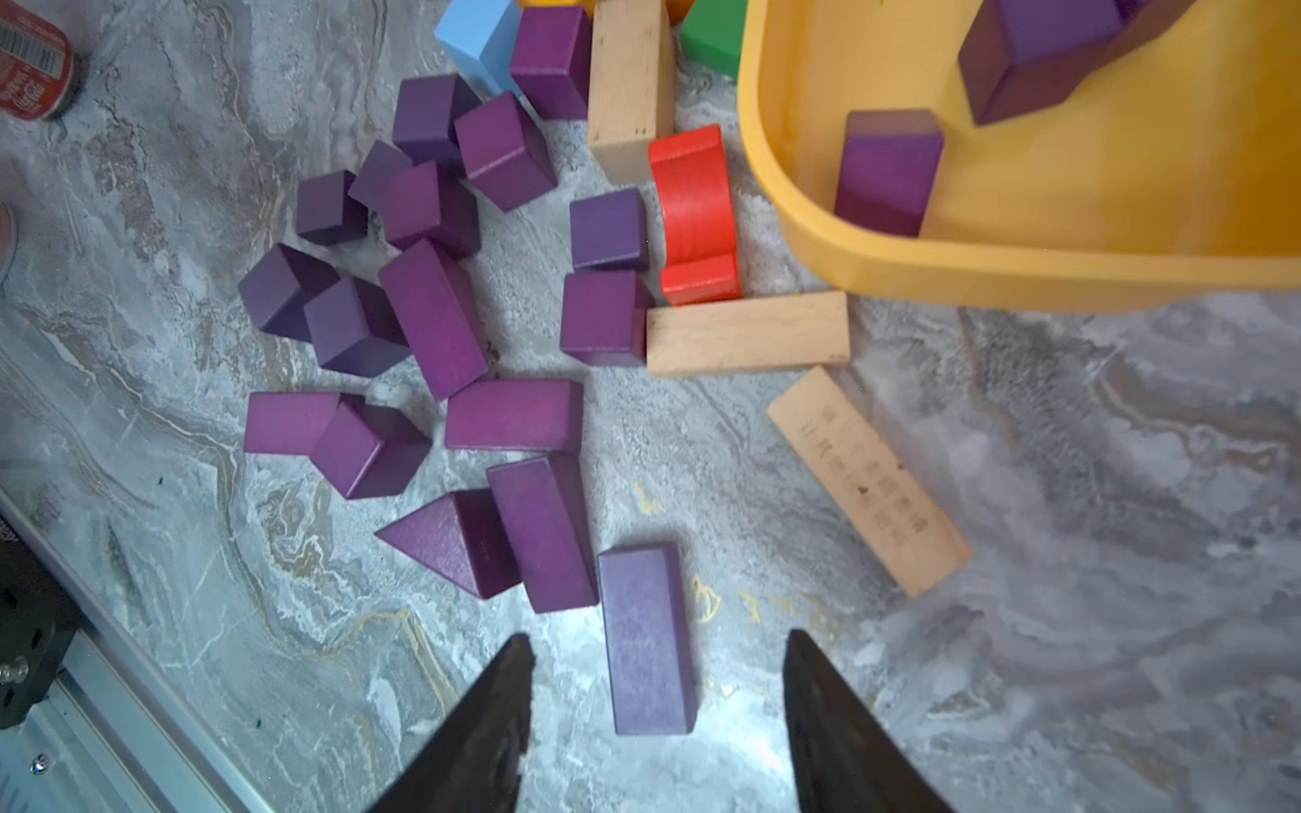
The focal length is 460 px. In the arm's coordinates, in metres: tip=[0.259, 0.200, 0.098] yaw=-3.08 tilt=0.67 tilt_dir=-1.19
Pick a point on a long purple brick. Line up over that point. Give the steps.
Long purple brick: pixel (535, 486)
Spot straight below the gripper: (707, 575)
Offset right in the picture ≈ -0.064 m
Offset up in the picture ≈ 0.032 m
Picture right, in the arm's axes = (cos(yaw), sin(yaw)) = (cos(-3.08), sin(-3.08)) = (-0.998, -0.062)
Picture up, in the arm's axes = (-sin(yaw), cos(yaw)) = (0.062, -0.998)
Move = offset right * picture right + offset up * picture up = -0.064 * (-0.998, -0.062) + 0.032 * (0.062, -0.998) = (0.066, -0.028) m
Goal = tip + move = (0.259, 0.200) + (0.066, -0.028) = (0.325, 0.172) m
Distance to move = sqrt(0.066^2 + (-0.028)^2) = 0.072 m
Already lined up (within 0.02 m)? 0.072 >= 0.02, so no
